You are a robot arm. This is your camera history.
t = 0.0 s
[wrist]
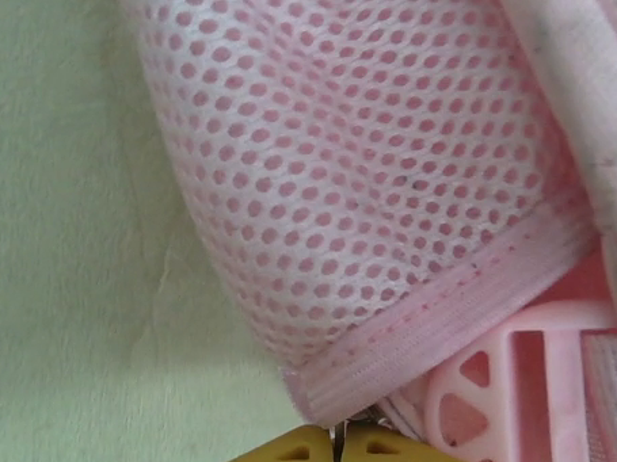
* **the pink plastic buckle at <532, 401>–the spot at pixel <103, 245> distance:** 10 centimeters
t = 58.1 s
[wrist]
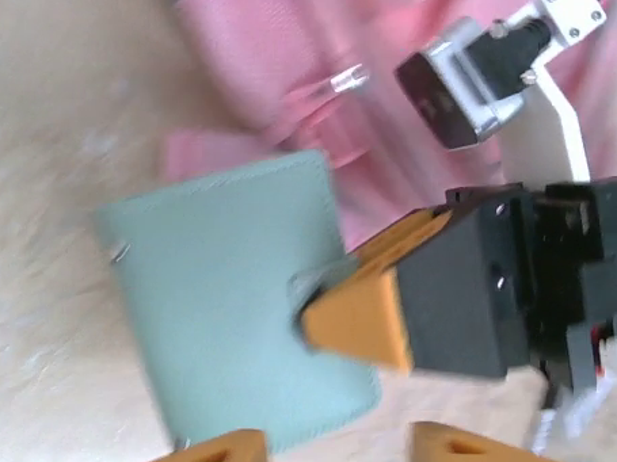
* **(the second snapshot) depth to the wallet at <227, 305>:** 18 centimeters
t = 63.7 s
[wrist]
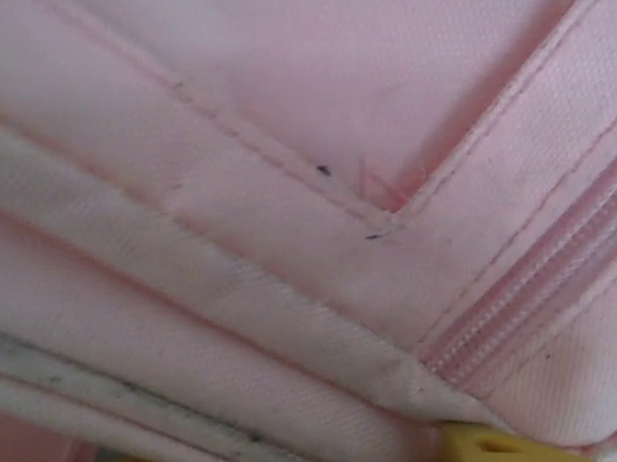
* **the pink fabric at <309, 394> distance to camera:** 8 centimeters
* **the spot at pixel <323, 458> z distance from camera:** 8 centimeters
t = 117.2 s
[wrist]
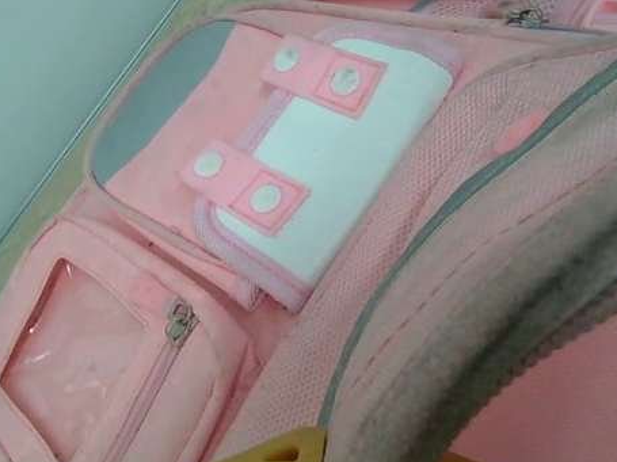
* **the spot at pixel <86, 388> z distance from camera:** 22 centimeters
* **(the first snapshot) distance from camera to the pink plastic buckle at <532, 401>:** 7 centimeters
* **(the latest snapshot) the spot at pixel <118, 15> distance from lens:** 54 centimeters
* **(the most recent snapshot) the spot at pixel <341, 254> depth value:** 18 centimeters
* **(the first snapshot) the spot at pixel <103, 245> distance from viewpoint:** 13 centimeters
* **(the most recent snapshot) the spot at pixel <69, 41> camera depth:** 53 centimeters
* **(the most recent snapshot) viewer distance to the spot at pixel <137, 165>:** 25 centimeters
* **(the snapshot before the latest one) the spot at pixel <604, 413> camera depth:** 8 centimeters
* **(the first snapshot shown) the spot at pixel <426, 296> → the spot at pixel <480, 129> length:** 2 centimeters
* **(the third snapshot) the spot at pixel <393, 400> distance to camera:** 8 centimeters
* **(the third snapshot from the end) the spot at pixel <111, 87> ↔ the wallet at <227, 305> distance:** 13 centimeters
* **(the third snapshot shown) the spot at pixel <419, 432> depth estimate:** 8 centimeters
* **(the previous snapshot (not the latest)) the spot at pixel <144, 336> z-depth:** 7 centimeters
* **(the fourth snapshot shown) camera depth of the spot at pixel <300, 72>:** 23 centimeters
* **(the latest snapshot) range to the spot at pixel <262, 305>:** 20 centimeters
